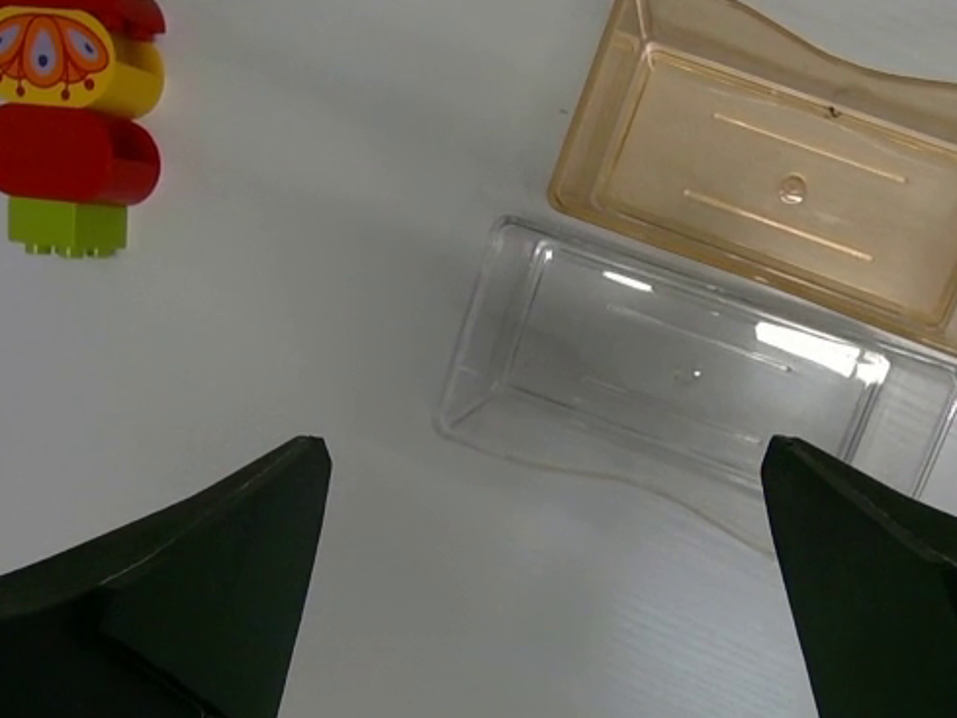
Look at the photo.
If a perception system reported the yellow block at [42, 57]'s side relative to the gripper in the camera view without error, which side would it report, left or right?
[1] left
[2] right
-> 1
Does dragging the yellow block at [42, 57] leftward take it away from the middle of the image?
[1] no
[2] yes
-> 2
